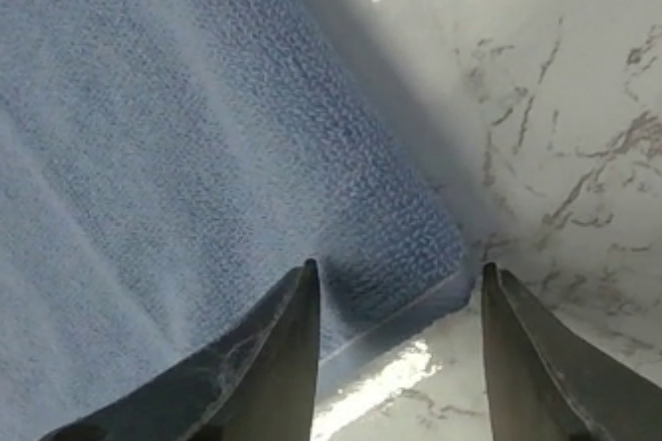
- Compute the lateral displacement of the towel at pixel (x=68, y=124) from the center of the fingertips.
- Left 8.0 cm.
- What's the range from the camera to the towel?
- 18.7 cm.
